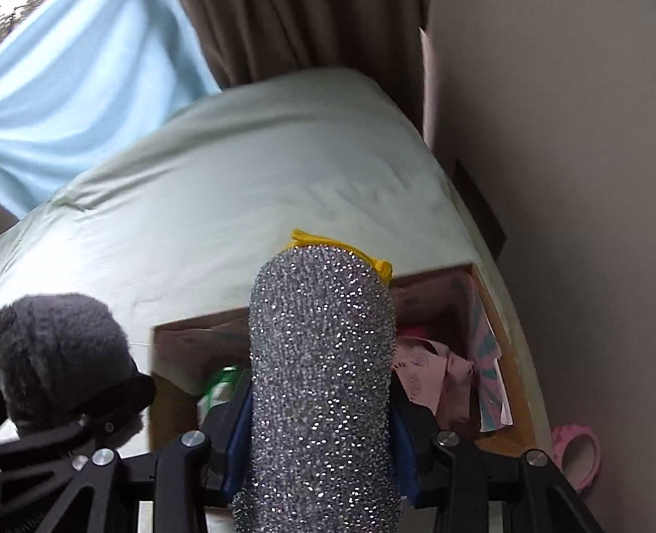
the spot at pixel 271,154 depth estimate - 46.2 cm
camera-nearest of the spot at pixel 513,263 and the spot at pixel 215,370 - the spot at pixel 215,370
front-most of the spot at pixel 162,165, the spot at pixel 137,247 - the spot at pixel 137,247
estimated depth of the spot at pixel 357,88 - 50.6 cm
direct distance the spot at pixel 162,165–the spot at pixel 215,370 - 43.4 cm
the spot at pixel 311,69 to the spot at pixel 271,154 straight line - 25.9 cm
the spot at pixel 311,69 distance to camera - 55.3 cm
